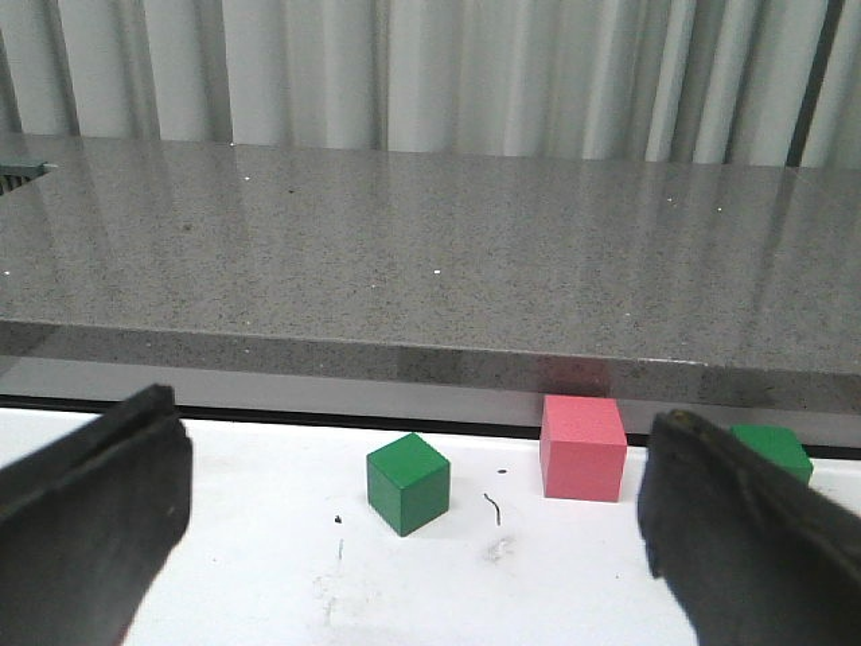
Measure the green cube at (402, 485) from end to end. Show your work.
Physical span ≈ 7.1 cm
Edges: (372, 504), (446, 459)
Apparent span = √((446 − 372)² + (504 − 459)²) = 87 px
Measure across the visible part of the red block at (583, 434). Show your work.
Physical span ≈ 8.3 cm
Edges: (579, 498), (586, 397)
Apparent span = √((586 − 579)² + (498 − 397)²) = 101 px
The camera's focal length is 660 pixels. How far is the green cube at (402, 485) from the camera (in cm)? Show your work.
Distance from the camera = focal length × physical span / apparent span = 660 × 7.1 / 87 = 53.9 cm
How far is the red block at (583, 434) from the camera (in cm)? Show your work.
Distance from the camera = focal length × physical span / apparent span = 660 × 8.3 / 101 = 54.2 cm
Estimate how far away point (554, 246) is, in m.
0.781
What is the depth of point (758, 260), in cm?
75.3
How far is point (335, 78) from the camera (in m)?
1.101
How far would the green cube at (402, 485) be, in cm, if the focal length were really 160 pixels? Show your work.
Distance from the camera = focal length × physical span / apparent span = 160 × 7.1 / 87 = 13.1 cm
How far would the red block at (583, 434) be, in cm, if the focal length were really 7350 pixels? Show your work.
Distance from the camera = focal length × physical span / apparent span = 7350 × 8.3 / 101 = 604.0 cm
